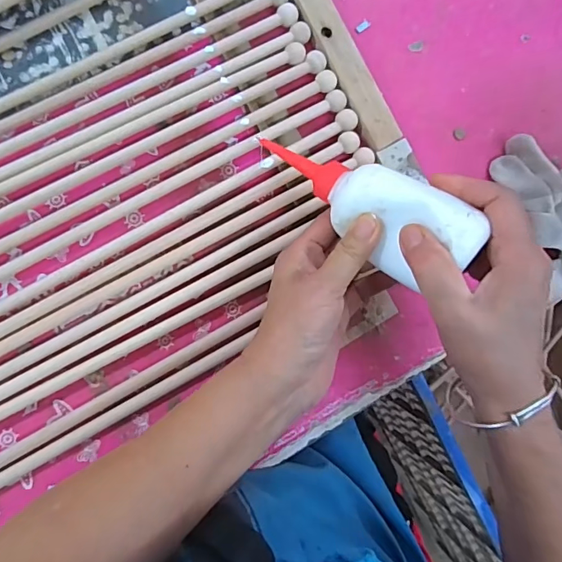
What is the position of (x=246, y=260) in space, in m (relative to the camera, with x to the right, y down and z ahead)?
(-0.031, -0.019, 0.384)

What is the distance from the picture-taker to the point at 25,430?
34.8cm

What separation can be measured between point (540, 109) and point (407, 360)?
27.3cm

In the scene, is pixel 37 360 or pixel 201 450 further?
pixel 37 360

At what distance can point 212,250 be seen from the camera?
0.377m

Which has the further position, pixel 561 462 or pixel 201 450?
pixel 561 462

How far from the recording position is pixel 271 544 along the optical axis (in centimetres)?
32.2

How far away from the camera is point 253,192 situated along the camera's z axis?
1.258ft

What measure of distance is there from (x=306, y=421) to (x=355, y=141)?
243mm

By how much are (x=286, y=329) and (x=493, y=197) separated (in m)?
0.153

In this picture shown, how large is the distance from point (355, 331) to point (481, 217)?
156mm

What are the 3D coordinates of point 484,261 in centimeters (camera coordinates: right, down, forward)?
(12.6, -1.4, 30.0)

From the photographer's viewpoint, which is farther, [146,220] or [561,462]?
[146,220]

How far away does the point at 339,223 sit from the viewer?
323 millimetres

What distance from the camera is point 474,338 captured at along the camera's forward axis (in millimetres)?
281

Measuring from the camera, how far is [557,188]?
41.2 cm

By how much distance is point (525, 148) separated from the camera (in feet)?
1.371

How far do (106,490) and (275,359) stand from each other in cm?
11.7

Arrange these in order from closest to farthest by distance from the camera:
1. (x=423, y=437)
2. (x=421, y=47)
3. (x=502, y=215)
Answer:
(x=502, y=215), (x=421, y=47), (x=423, y=437)

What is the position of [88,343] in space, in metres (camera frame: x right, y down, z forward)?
(-0.156, 0.049, 0.356)

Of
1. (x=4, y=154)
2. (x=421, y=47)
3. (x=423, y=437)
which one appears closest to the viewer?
(x=4, y=154)

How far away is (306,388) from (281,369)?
0.026 meters

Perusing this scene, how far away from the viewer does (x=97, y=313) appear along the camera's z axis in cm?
35.8
